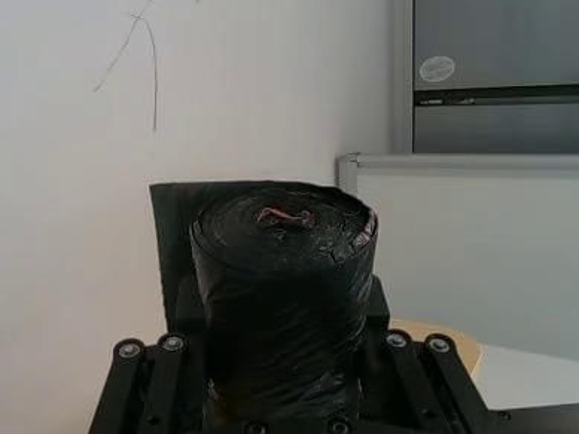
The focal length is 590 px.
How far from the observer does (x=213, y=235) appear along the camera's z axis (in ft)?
0.48

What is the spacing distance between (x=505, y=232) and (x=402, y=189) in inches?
6.58

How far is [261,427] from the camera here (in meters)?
0.11

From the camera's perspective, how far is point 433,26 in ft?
3.89

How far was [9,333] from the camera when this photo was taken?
45.4cm

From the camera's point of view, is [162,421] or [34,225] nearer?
[162,421]

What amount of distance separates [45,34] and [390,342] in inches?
16.68

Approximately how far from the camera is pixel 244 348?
5.81 inches

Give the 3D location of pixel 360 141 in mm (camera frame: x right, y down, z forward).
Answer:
(127, -134, 1063)

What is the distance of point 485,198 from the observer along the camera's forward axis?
882mm

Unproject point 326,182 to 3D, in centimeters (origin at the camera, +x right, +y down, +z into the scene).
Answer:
(6.0, -5.6, 95.6)

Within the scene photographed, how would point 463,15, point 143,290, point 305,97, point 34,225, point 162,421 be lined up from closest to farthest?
point 162,421 → point 34,225 → point 143,290 → point 305,97 → point 463,15

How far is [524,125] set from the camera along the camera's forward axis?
115.5 centimetres

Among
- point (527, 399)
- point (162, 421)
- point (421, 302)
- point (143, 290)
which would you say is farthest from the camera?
point (421, 302)

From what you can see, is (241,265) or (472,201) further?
(472,201)

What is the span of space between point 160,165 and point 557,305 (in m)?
0.62

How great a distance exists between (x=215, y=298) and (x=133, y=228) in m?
0.44

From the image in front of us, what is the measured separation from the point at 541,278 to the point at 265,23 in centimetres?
53.6

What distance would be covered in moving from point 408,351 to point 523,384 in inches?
23.82

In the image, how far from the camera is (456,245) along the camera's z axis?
916mm

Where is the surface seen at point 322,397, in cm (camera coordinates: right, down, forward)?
(0.8, 4.7, 15.1)

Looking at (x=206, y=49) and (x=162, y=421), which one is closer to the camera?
(x=162, y=421)

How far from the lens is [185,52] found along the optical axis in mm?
619
